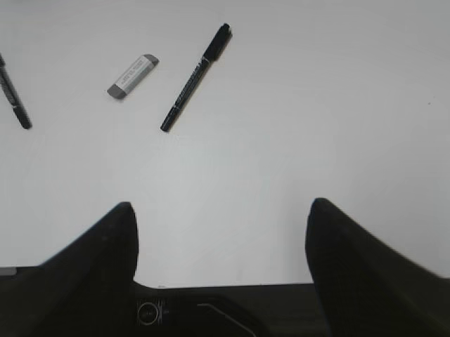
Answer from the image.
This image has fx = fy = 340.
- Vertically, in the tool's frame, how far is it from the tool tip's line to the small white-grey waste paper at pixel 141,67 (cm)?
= 0.6 up
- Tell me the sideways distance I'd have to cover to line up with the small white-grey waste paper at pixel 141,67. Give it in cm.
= 8.2 left
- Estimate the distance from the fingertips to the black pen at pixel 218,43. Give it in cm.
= 29.1
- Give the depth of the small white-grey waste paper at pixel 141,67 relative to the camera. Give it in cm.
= 37.3
